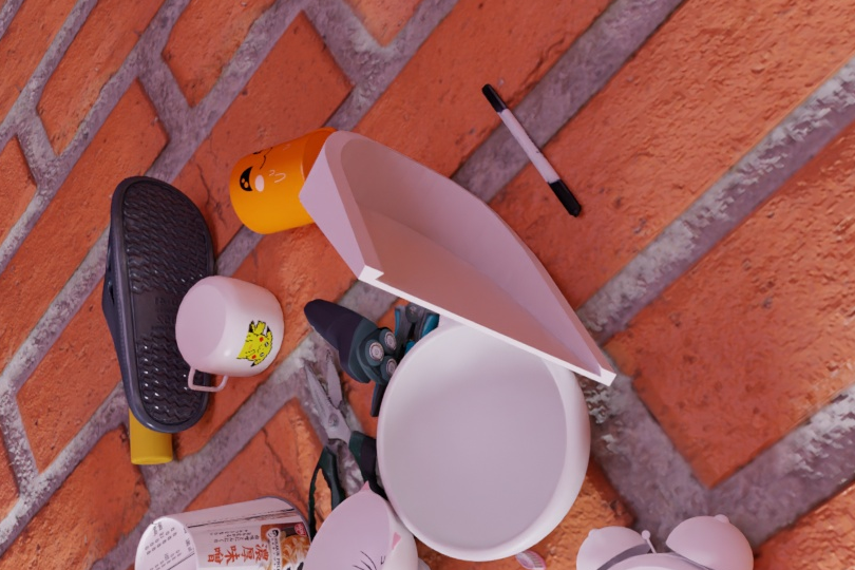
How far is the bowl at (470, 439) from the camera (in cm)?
72.1
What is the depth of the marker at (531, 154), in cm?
76.8
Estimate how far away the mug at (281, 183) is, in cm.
90.6
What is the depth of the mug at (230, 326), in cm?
94.0
